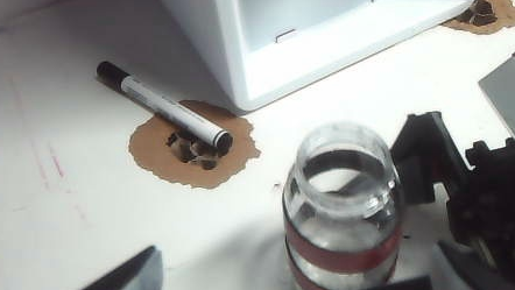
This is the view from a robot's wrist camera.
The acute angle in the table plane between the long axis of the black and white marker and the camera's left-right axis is 39 deg.
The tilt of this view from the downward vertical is 37 deg.
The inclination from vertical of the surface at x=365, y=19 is 87 deg.
